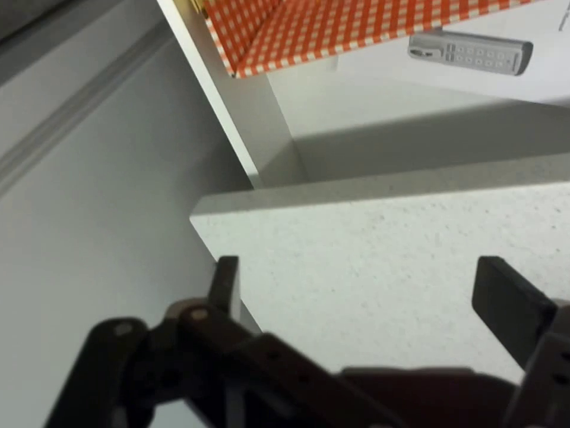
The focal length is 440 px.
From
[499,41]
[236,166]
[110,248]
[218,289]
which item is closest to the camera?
[218,289]

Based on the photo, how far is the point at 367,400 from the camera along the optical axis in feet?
0.25

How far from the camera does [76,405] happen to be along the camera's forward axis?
0.08 m

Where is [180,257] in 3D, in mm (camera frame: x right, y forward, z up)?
(-119, 494, -49)

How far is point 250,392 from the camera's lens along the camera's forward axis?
0.09 meters

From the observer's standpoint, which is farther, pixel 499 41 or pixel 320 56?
pixel 499 41

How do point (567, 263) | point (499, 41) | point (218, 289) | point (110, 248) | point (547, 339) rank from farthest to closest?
point (110, 248), point (499, 41), point (567, 263), point (218, 289), point (547, 339)

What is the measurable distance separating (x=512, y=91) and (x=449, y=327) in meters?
0.21

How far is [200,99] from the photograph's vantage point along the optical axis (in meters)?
0.53

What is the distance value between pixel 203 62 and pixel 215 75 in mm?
17

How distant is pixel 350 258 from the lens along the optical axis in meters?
0.37

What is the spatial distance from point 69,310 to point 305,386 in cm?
34.9

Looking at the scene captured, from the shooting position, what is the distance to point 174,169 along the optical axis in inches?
19.20

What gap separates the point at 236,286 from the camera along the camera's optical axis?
138 mm

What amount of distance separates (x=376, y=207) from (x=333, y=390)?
0.817 feet

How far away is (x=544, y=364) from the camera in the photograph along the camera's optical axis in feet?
0.30

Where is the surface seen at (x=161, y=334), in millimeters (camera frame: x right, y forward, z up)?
(-33, 113, -32)

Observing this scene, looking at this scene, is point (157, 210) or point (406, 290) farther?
point (157, 210)

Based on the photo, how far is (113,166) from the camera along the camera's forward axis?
41.6 cm

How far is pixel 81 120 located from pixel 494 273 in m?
0.36

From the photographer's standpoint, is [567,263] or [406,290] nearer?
[567,263]

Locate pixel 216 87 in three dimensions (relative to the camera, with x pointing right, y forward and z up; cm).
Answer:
(-5.9, 37.3, 10.9)

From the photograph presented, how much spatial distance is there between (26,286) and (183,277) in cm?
17.8
